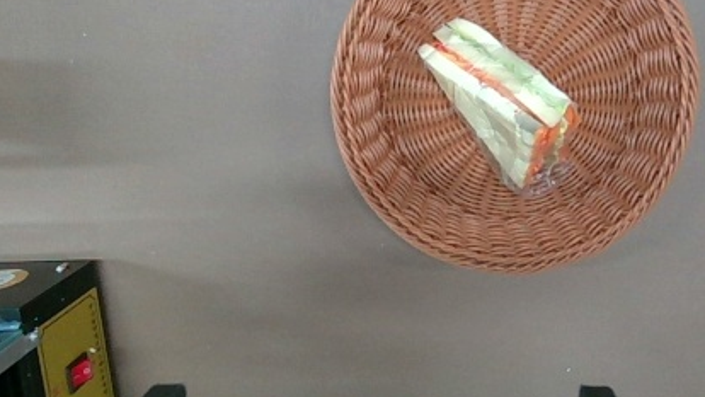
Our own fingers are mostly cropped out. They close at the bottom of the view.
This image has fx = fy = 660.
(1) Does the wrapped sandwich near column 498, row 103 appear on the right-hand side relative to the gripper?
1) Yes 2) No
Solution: 1)
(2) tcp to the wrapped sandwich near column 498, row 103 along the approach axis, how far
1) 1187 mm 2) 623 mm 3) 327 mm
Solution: 3)
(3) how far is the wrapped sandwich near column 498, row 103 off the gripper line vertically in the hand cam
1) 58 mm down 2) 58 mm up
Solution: 2)
